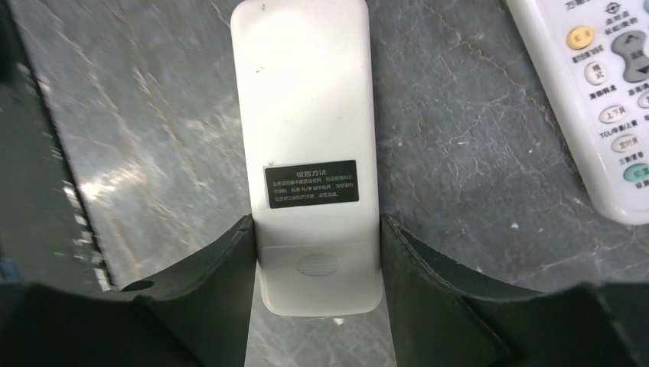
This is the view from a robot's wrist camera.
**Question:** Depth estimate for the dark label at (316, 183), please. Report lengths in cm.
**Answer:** 13.4

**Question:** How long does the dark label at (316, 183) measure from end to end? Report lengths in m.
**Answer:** 0.037

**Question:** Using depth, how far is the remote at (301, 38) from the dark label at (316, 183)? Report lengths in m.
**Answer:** 0.056

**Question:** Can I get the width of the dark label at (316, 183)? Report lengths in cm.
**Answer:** 1.7

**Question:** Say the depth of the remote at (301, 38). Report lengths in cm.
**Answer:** 12.6

